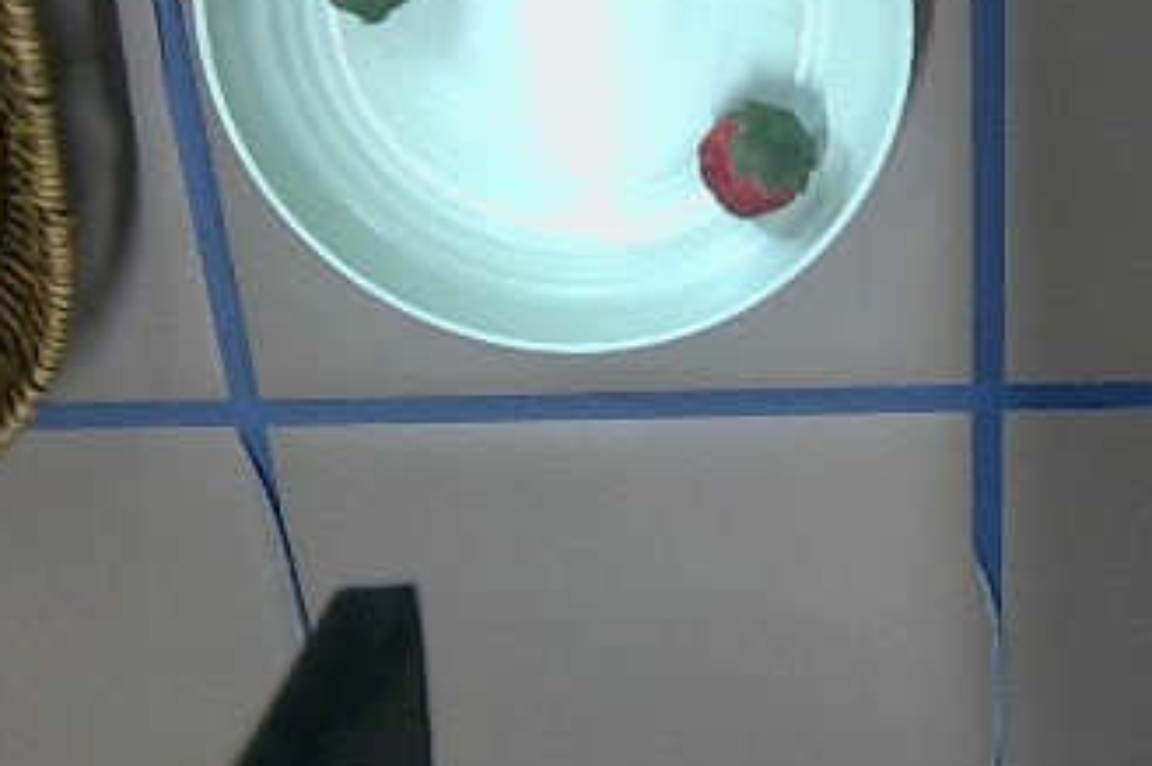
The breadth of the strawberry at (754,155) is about 0.031 meters.
